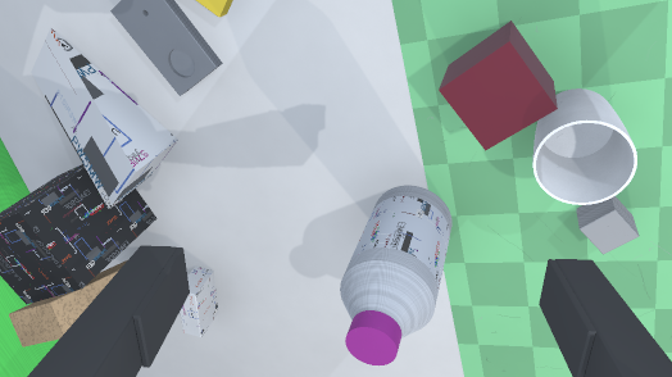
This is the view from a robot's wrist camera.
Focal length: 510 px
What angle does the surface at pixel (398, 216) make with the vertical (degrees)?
approx. 0 deg
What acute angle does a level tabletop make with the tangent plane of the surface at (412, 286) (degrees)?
approx. 56 deg
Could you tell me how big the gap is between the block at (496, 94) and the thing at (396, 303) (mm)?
approx. 70 mm
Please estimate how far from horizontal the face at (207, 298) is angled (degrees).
approx. 90 deg
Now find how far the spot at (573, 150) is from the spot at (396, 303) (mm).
approx. 147 mm
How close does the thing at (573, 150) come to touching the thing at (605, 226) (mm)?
approx. 30 mm
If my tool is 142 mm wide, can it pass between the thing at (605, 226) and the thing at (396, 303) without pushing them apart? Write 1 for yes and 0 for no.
0
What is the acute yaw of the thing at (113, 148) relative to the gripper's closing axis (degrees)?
approx. 41 deg
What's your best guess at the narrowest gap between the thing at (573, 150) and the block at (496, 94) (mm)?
approx. 5 mm
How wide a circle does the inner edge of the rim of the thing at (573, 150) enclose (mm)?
approx. 48 mm
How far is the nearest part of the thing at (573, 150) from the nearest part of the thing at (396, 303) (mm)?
approx. 79 mm
